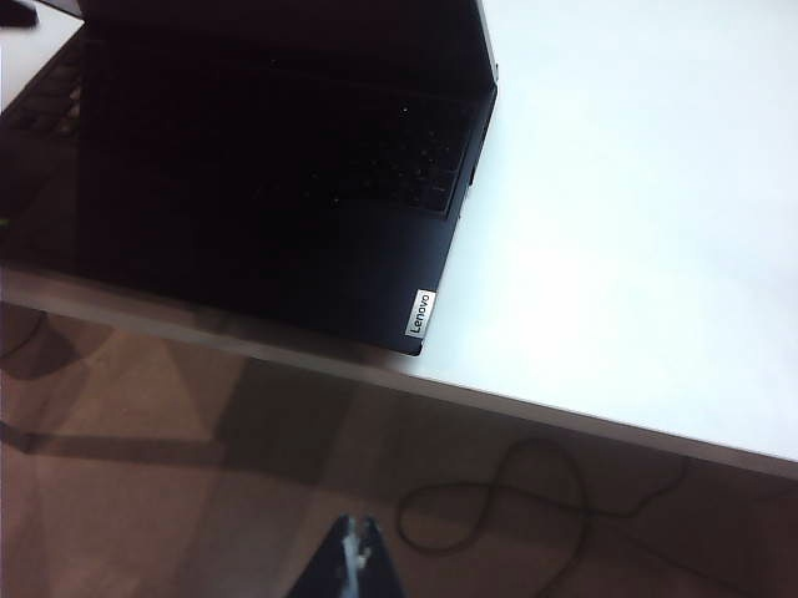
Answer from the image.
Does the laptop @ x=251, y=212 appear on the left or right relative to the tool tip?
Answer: Left
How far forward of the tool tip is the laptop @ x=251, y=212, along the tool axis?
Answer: 11.1 in
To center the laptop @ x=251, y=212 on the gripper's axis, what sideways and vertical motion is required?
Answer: 3.9 in left, then 2.5 in down
